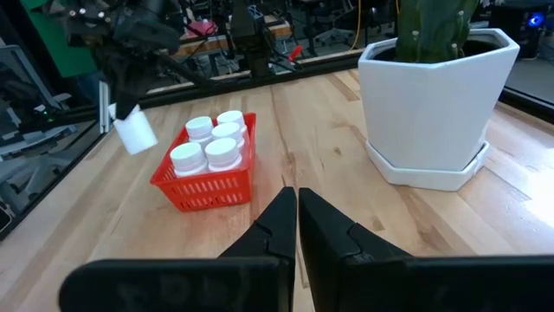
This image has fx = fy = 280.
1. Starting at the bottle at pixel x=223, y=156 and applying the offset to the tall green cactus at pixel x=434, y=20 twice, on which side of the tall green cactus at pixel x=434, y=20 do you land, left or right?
Right
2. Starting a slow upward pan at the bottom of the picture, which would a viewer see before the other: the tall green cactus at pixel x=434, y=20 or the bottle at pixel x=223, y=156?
The bottle
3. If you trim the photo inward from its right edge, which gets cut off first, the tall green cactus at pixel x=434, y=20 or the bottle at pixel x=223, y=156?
The tall green cactus
